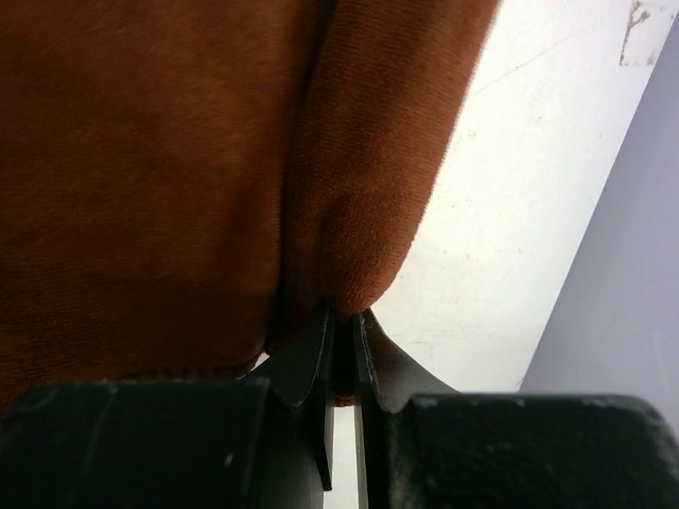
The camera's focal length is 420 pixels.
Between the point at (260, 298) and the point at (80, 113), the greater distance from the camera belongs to the point at (260, 298).
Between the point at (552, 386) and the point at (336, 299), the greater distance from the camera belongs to the point at (552, 386).
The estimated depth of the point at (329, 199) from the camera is one hundred twenty-nine millimetres.
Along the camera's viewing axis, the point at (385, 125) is one hundred twenty-two millimetres out.
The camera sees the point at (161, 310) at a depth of one hundred twenty-four millimetres.
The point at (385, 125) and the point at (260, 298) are seventy millimetres apart.
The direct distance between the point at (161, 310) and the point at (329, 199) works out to sixty millimetres.
